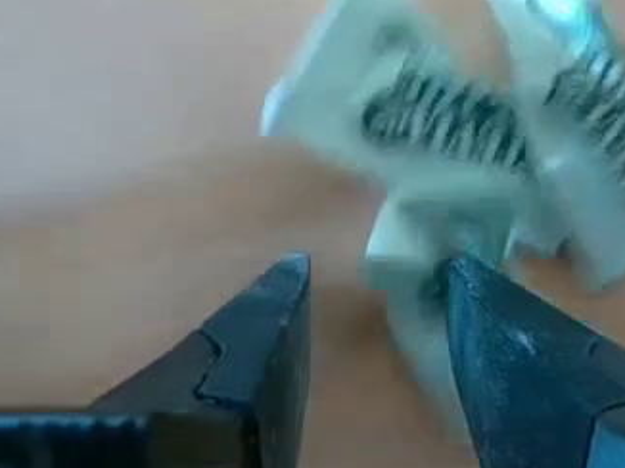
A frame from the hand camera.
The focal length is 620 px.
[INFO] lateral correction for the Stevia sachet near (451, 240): Right 12 mm.
